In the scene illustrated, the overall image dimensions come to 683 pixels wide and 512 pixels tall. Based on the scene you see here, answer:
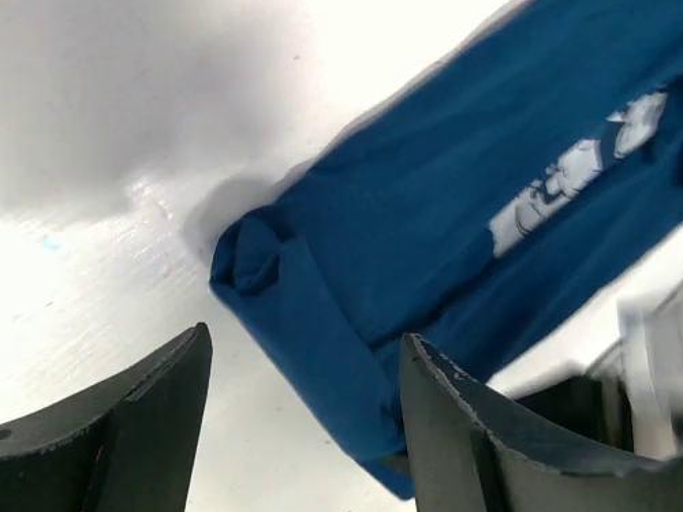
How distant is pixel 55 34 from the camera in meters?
0.14

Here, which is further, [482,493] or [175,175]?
[175,175]

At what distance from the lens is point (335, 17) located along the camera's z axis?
188 millimetres

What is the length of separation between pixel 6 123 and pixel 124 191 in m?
0.04

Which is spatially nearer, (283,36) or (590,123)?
(283,36)

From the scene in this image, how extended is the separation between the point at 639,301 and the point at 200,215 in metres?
0.39

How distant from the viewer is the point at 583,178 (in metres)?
0.30

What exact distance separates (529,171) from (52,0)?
21.6cm

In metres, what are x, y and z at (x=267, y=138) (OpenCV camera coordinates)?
(-0.027, -0.042, 0.194)

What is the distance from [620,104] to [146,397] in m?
0.28

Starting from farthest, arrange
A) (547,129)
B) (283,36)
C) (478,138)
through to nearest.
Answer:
(547,129) → (478,138) → (283,36)

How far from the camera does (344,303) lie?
9.79 inches

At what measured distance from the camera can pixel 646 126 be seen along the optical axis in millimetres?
311

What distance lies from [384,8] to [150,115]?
0.302 feet

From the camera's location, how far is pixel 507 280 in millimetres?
297

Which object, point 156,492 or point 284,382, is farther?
point 284,382

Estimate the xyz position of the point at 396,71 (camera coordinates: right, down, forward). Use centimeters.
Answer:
(2.1, -7.1, 21.1)

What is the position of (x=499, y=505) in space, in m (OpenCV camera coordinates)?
(0.019, 0.031, 0.065)

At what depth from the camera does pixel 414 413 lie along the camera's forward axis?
0.13m

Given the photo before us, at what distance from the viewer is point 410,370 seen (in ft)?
0.44

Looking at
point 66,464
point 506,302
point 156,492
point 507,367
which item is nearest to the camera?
point 66,464

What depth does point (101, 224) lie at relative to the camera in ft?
0.58

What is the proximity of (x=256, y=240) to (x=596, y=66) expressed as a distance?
7.07 inches
